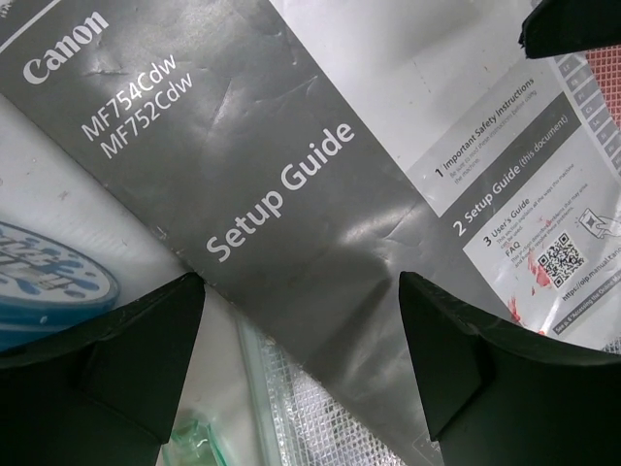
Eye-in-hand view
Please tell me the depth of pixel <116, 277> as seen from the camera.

about 14.4cm

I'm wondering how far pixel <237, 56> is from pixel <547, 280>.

about 16.9cm

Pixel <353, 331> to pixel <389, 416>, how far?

about 5.3cm

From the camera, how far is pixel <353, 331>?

about 16.3cm

